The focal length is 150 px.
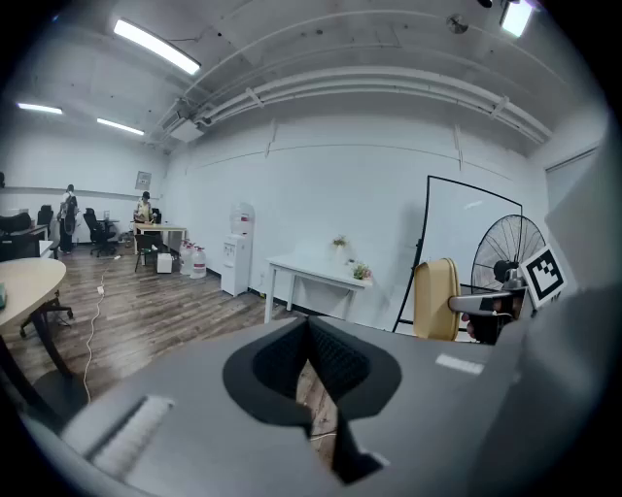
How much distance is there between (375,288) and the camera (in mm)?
1507

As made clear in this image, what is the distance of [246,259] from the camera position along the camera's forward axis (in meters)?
2.00

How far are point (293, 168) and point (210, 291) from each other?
2.10m

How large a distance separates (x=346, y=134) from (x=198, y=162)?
316.2 cm

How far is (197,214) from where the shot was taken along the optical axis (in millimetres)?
2556

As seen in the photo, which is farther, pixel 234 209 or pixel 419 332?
pixel 234 209

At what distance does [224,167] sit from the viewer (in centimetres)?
226.4

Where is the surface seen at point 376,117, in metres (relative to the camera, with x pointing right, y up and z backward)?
(0.852, 1.606, -1.389)

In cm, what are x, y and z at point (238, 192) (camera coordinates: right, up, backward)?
(-112.0, 84.5, -213.4)

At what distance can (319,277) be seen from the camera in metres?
1.11

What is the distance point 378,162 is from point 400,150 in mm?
313

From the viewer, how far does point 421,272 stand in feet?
0.82

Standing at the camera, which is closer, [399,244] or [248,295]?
[399,244]

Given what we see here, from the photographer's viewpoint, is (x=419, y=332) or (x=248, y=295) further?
(x=248, y=295)

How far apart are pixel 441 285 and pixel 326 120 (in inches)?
88.79

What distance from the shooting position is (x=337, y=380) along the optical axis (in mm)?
63

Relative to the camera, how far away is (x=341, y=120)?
5.064 ft

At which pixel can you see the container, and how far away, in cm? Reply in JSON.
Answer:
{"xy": [436, 299], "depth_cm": 19.8}
